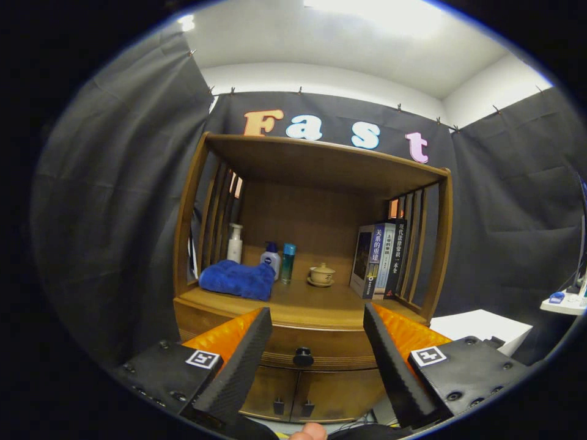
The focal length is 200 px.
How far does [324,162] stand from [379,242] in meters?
0.288

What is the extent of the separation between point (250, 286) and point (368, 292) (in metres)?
0.326

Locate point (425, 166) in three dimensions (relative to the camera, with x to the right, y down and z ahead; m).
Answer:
(0.284, -0.138, 0.345)

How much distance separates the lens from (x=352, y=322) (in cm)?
34.7

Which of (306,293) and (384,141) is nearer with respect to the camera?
(306,293)

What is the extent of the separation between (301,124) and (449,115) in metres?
1.992

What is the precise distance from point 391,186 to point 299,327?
1.619 ft

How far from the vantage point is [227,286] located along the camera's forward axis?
0.409 metres

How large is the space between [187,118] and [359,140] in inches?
49.06

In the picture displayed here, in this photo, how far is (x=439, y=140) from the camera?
121.0 centimetres

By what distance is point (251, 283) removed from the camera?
428 millimetres

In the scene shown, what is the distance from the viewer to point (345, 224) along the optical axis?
70.4cm

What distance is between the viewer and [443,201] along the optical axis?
1.154 ft

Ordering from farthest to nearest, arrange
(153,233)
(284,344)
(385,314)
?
1. (153,233)
2. (284,344)
3. (385,314)

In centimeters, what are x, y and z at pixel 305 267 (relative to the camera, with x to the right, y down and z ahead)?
(4.0, 19.6, 69.4)

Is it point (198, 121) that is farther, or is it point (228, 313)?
point (198, 121)

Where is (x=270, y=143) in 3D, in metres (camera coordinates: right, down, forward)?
(-0.051, -0.178, 0.371)

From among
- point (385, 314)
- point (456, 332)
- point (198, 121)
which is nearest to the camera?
point (385, 314)

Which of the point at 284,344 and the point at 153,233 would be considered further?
the point at 153,233

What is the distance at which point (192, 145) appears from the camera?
116.1 centimetres

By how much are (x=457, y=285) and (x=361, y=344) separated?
1.191 m

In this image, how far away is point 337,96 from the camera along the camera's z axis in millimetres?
1327

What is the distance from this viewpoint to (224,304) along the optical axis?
0.369 metres
